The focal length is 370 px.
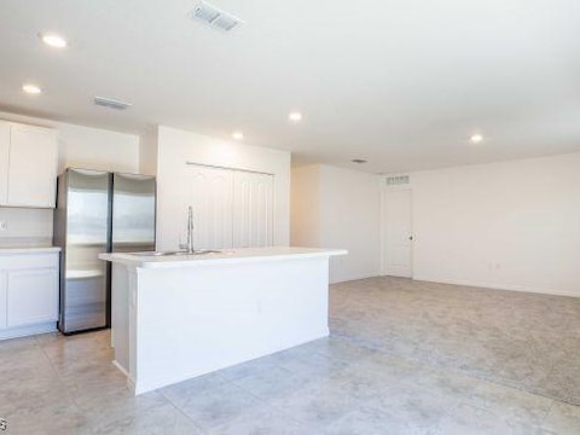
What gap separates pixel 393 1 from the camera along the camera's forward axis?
6.81 feet

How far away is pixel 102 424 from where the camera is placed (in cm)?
233

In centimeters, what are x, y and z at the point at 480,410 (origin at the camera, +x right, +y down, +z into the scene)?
(124, 125, 233)

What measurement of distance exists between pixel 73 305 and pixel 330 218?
4.66m

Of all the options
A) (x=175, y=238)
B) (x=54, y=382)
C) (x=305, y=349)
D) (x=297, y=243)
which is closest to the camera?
(x=54, y=382)

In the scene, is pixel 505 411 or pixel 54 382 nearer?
pixel 505 411

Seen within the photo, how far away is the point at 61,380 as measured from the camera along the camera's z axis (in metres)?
3.02

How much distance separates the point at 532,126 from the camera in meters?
4.41

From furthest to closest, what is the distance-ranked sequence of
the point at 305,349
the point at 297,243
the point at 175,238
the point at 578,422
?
1. the point at 297,243
2. the point at 175,238
3. the point at 305,349
4. the point at 578,422

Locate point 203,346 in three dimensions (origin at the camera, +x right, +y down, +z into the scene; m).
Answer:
(-0.69, 1.04, 3.09)

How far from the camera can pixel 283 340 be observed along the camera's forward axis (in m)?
3.61

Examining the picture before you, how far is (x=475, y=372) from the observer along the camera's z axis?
2.91 m

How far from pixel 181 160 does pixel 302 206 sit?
127 inches

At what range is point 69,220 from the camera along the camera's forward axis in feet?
14.0

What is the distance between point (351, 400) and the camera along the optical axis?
99.1 inches

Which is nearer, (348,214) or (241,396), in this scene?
(241,396)

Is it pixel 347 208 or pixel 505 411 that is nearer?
pixel 505 411

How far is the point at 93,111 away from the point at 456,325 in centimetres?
482

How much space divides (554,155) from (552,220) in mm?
1122

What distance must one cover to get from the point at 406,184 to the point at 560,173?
2.96 m

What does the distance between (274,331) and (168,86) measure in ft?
8.11

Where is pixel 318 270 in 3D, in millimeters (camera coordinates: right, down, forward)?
(313, 560, 3968)

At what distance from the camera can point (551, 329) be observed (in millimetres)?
4045
